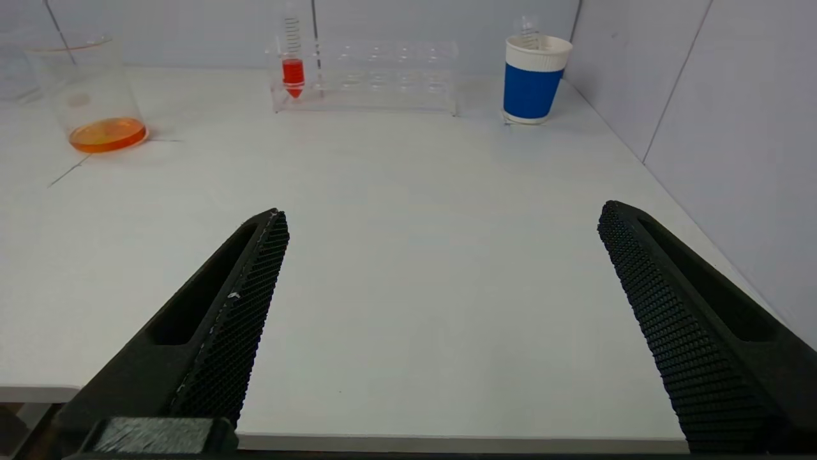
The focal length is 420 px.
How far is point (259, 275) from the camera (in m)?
0.100
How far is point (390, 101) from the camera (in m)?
0.544
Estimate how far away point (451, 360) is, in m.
0.250
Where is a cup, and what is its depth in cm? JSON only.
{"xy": [534, 66], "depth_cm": 47.3}
